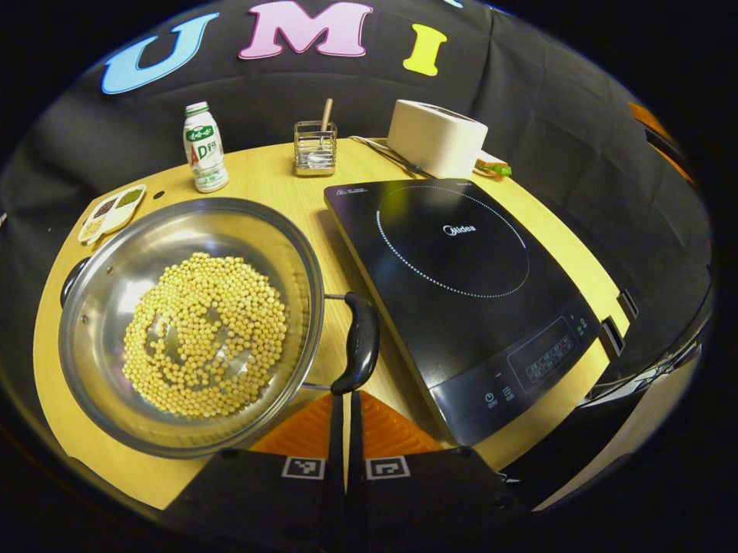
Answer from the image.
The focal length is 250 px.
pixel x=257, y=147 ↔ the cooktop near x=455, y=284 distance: 609 mm
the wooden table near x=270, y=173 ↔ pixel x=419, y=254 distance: 361 mm
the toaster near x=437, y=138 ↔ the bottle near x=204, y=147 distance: 413 mm
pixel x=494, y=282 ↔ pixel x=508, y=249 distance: 72 mm
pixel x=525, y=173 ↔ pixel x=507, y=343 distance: 978 mm
